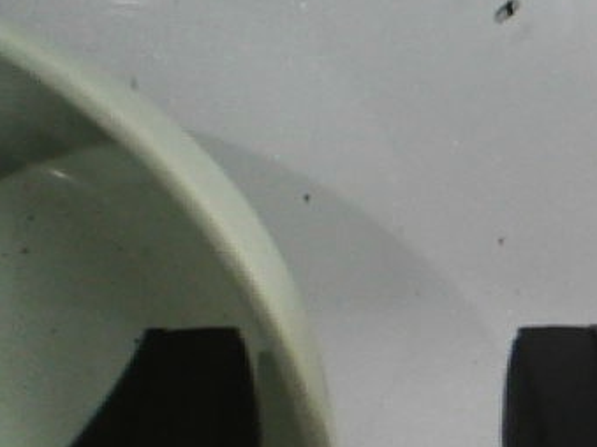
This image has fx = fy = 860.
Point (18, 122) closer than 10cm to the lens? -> Nope
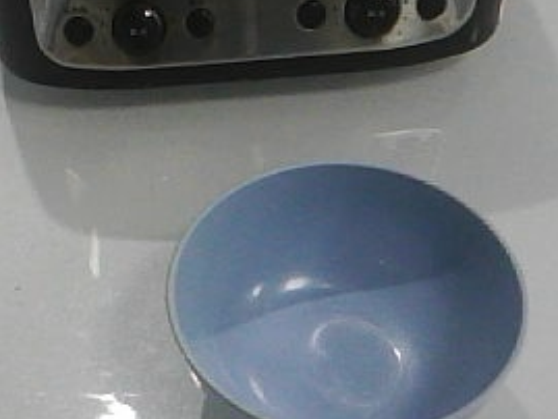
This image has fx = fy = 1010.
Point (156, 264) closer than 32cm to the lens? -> Nope
